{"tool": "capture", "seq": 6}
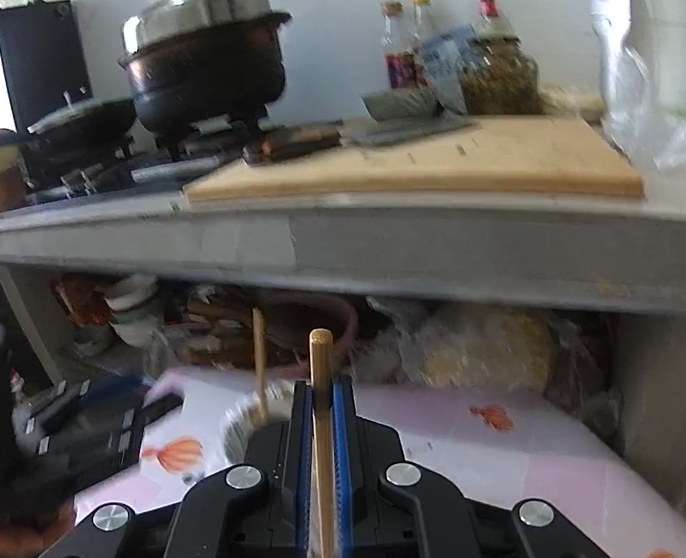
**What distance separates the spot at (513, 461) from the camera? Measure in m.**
0.434

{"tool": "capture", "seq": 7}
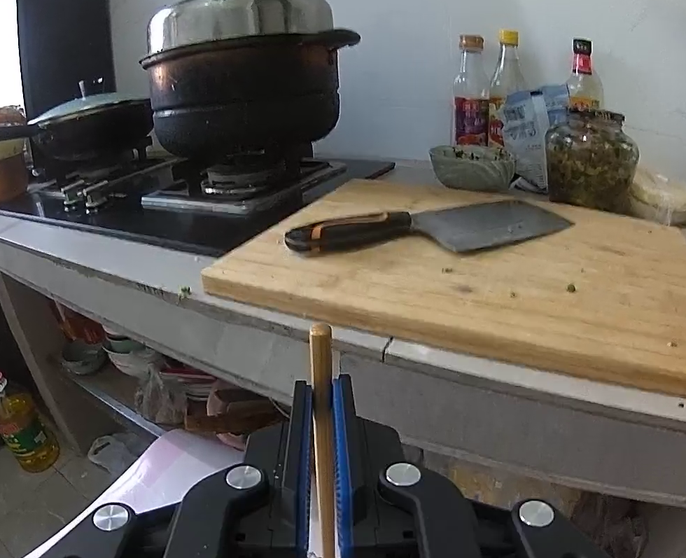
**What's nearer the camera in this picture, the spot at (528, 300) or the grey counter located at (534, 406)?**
grey counter located at (534, 406)

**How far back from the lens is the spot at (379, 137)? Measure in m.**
0.785

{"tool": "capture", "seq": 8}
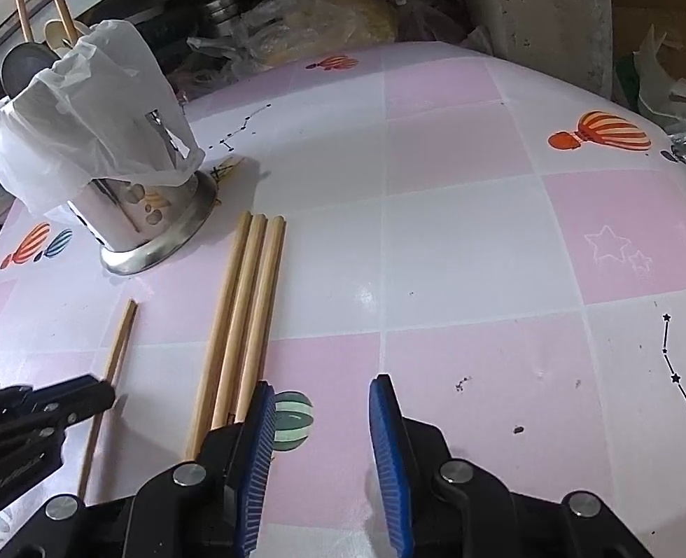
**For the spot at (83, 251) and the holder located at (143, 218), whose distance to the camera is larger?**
spot at (83, 251)

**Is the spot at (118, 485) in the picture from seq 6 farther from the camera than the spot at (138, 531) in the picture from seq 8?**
Yes

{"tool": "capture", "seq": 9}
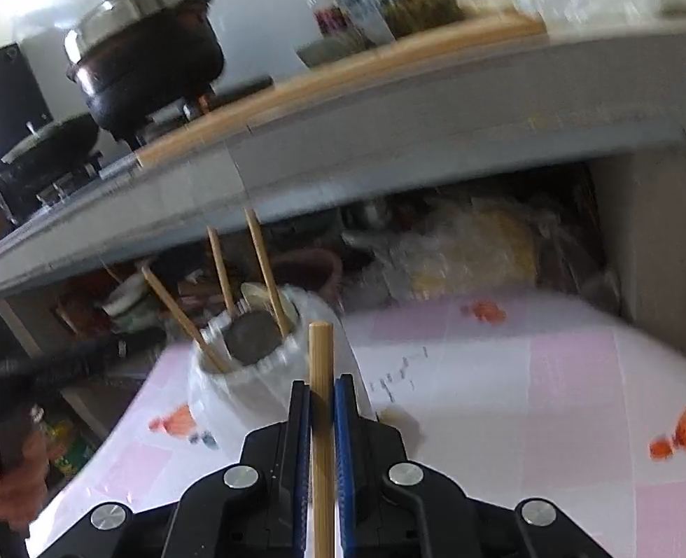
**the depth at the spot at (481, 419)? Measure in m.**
0.377

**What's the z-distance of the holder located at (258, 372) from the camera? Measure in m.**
0.288

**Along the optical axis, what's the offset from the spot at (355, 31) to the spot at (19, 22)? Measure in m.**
0.334

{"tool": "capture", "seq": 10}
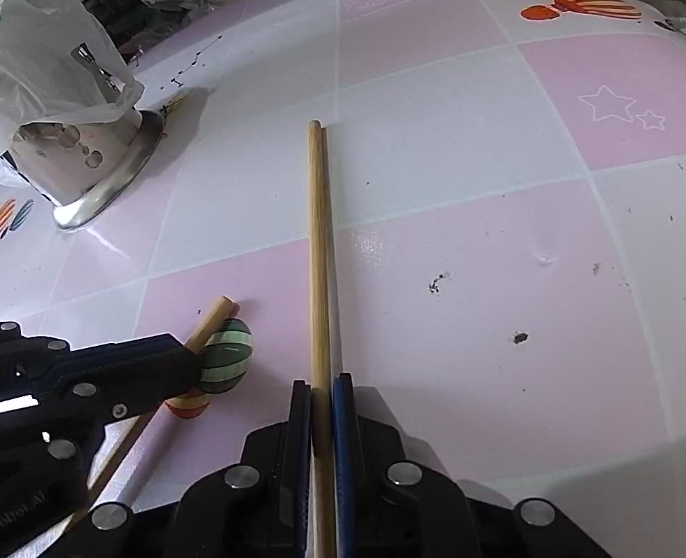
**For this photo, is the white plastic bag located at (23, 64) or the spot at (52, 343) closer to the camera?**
spot at (52, 343)

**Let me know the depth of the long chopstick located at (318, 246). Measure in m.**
0.158

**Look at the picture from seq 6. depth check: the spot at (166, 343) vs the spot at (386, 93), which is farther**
spot at (166, 343)

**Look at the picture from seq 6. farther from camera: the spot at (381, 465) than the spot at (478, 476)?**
No

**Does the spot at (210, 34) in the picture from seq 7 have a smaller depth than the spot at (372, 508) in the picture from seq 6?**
No

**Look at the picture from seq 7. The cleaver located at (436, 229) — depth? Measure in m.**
0.388

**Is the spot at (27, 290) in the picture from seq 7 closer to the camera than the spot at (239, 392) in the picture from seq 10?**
No

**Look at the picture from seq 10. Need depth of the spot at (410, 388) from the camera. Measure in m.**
0.122

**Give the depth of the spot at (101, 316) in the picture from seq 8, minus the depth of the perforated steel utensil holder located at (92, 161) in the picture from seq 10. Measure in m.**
0.038

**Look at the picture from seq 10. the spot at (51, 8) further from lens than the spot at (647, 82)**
Yes

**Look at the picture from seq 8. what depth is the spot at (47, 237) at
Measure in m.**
0.406

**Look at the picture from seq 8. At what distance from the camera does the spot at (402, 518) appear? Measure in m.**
0.072

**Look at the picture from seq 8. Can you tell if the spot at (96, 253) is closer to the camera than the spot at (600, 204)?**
No

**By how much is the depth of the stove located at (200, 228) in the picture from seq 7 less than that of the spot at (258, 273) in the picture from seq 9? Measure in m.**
0.398

